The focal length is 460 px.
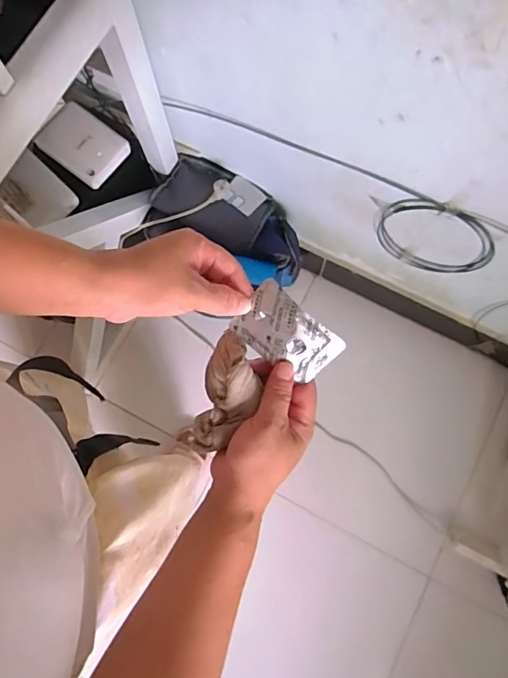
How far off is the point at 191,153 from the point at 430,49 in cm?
60.8

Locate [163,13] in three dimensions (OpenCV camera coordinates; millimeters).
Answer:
(-148, -532, 746)

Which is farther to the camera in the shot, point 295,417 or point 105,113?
point 105,113

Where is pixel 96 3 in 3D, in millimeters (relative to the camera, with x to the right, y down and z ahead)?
(-225, -478, 650)

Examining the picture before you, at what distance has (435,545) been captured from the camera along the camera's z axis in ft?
3.68

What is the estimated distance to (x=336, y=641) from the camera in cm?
114.6

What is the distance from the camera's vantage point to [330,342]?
348 millimetres

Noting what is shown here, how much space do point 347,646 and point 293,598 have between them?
0.17 metres

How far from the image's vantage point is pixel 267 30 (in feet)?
2.21

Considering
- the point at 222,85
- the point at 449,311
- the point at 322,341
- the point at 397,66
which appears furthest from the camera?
the point at 449,311

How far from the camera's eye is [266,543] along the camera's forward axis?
4.148ft

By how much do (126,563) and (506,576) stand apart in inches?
39.15

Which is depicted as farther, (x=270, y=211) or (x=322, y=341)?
(x=270, y=211)

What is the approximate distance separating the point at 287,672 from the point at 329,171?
121.5 centimetres

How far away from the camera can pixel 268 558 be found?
126.4 cm

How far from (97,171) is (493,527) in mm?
1184

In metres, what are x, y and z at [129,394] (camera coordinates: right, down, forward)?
(-0.335, 0.151, 1.228)

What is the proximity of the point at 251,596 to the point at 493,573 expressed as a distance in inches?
24.70

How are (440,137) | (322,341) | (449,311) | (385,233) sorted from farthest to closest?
(449,311) > (385,233) > (440,137) > (322,341)

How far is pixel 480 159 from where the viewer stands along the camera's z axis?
0.69 meters

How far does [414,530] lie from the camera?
44.84 inches

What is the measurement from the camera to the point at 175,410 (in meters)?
1.22

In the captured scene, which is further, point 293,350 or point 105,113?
point 105,113
